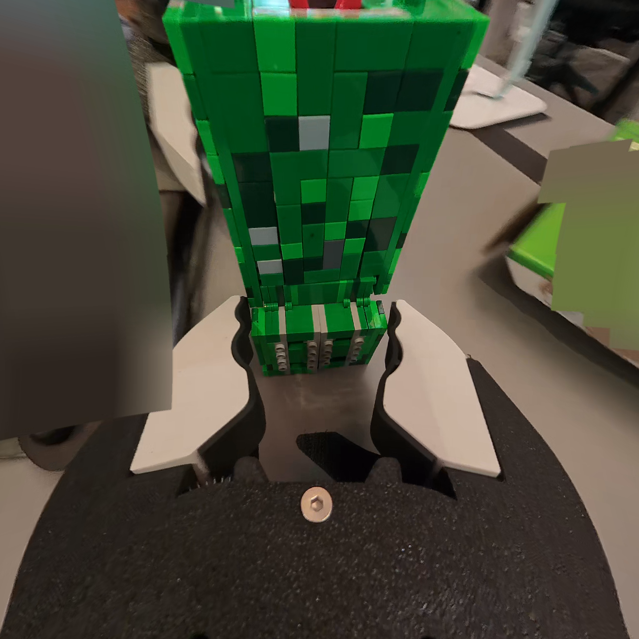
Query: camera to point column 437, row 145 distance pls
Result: Approximately 74 millimeters.
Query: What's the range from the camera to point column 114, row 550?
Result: Approximately 44 millimeters.
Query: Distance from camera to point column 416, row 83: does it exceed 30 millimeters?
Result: Yes.
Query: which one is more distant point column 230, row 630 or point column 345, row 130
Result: Point column 345, row 130.
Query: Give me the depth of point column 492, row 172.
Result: Approximately 281 millimeters.
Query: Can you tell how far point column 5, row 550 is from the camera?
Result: Approximately 119 millimeters.
